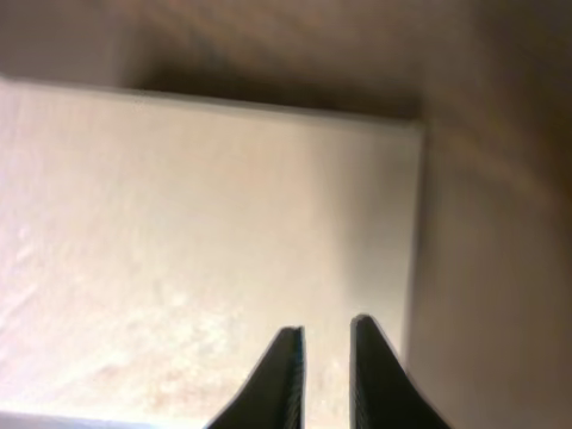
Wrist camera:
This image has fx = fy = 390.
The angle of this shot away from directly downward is 4°.
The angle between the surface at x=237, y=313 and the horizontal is 2°.
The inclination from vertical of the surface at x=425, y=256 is 90°.
